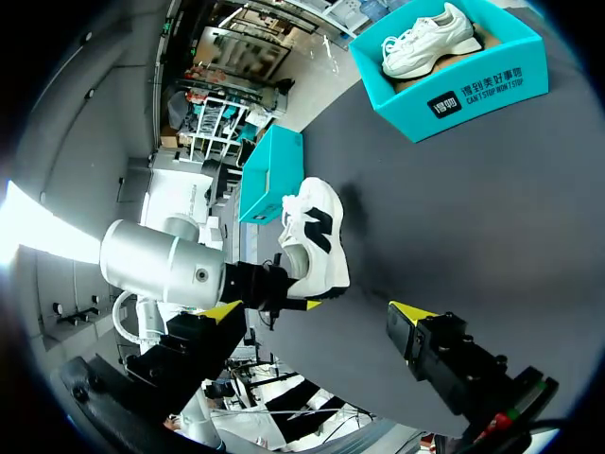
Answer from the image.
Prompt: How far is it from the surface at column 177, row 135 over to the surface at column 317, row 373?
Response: 5.022 m

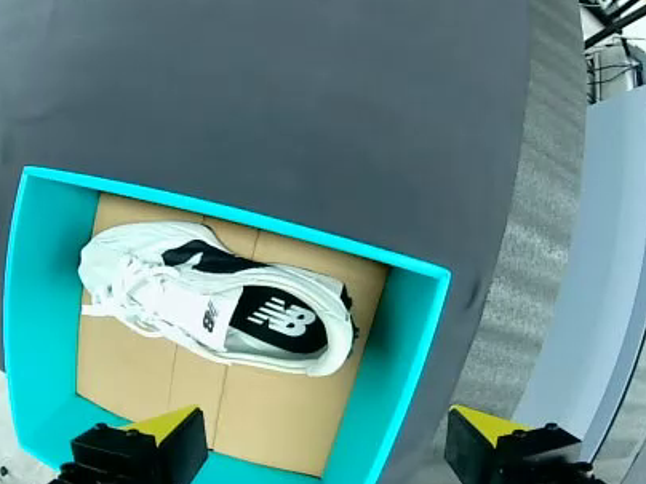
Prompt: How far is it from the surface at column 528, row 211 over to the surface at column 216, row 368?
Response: 0.432 m

